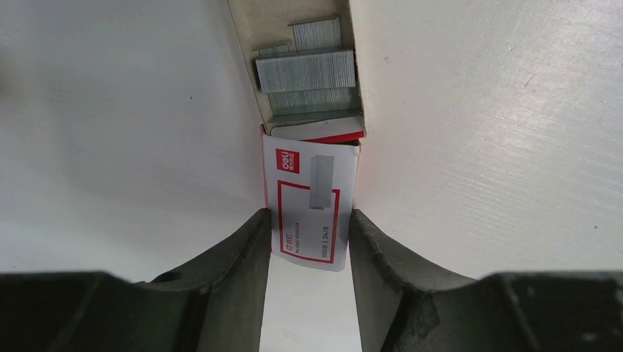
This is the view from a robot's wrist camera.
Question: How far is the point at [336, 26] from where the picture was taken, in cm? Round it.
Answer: 11 cm.

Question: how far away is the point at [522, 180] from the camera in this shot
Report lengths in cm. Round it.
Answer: 13 cm.

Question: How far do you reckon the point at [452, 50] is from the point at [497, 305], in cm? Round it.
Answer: 10 cm.

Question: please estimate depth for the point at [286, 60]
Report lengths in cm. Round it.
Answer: 11 cm.

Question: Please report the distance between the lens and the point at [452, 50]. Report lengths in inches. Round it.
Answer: 4 in.

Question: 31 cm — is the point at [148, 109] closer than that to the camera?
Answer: Yes.

